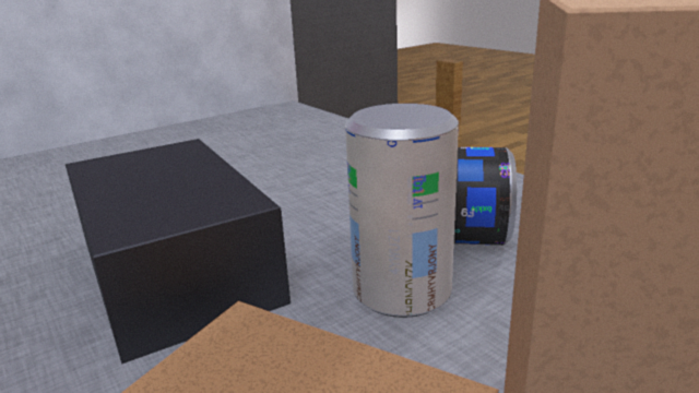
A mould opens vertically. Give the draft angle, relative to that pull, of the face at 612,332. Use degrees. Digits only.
0
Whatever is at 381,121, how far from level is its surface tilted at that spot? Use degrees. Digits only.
0
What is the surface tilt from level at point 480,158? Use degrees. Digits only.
19
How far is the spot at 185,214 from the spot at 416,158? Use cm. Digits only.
14.2
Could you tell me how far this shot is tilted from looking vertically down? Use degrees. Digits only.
67
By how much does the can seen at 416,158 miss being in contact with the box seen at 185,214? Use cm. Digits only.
4.2
